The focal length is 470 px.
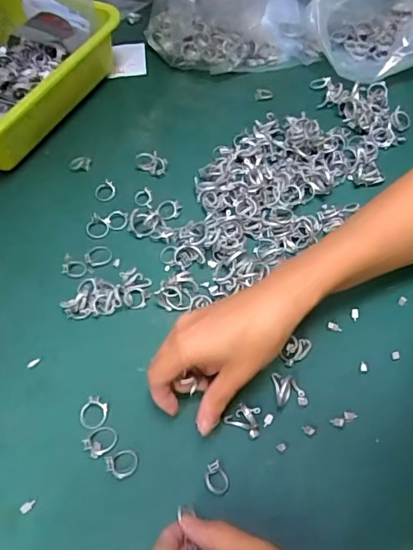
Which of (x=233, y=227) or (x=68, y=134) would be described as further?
(x=68, y=134)

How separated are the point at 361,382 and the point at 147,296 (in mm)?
203

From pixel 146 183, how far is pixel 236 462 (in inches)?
12.15

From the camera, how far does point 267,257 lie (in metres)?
0.44

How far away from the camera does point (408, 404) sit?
0.35 m

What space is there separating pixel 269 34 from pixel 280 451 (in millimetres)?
532

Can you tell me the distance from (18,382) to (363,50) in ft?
1.84

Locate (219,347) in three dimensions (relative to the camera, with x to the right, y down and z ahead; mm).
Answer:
(10, 49, 313)

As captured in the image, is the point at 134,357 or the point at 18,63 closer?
the point at 134,357

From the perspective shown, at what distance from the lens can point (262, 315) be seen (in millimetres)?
312

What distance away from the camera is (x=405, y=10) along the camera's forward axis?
0.63 meters

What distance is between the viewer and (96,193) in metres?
0.53

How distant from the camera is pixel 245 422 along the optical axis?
1.183ft

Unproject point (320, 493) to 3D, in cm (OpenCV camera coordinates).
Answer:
(8.2, 15.6, 32.6)

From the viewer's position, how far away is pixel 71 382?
0.41 m

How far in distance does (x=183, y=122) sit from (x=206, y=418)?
0.39 metres

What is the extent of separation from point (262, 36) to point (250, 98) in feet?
0.34

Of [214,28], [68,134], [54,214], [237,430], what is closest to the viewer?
[237,430]

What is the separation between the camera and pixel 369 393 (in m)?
0.36

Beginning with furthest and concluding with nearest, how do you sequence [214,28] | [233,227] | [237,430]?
[214,28] > [233,227] > [237,430]

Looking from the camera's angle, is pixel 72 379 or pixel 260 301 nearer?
pixel 260 301

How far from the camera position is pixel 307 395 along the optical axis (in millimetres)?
364

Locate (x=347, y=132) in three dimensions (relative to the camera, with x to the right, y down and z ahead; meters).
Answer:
(0.160, -0.161, 0.515)
